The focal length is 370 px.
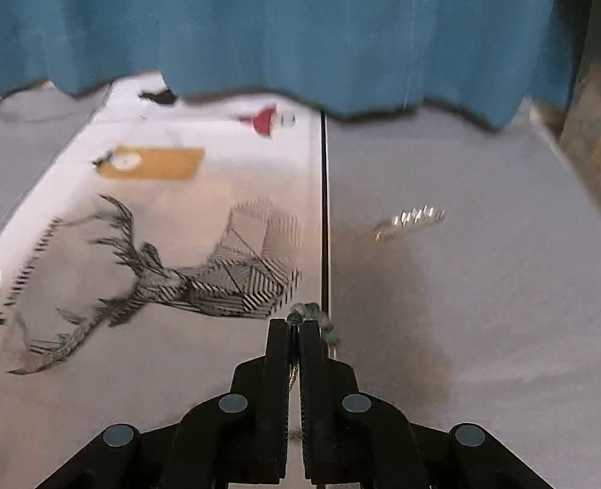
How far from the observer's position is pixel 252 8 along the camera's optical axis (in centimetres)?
34.7

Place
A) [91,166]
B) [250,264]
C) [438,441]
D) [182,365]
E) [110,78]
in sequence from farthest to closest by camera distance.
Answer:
[110,78] → [91,166] → [250,264] → [182,365] → [438,441]

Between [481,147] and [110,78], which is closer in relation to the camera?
[481,147]

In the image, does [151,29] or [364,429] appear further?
[151,29]

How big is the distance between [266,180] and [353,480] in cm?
30.2

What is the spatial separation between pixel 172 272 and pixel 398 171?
0.788ft

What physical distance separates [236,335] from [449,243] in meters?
0.19

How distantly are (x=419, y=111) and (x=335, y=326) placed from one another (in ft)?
1.17

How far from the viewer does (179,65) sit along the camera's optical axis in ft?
1.29

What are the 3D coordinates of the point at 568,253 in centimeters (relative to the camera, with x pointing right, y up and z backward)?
(25.8, -1.1, -28.9)

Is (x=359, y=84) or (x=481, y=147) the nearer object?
(x=359, y=84)

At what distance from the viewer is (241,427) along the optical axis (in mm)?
75

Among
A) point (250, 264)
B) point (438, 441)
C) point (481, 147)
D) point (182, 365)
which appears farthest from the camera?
point (481, 147)

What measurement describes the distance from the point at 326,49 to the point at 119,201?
263 mm

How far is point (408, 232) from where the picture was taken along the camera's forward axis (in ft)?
0.99

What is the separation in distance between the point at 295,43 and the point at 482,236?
282 mm

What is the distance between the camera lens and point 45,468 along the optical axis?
0.15 m

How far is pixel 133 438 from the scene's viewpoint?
2.54 inches

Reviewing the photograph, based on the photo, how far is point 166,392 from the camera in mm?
199

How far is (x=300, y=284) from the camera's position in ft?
0.86

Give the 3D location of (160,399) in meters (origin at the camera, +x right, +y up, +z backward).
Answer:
(-0.083, -0.093, -0.195)

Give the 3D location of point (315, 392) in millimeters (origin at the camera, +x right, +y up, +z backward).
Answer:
(4, -36, -86)

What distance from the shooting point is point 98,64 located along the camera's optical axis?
0.43m
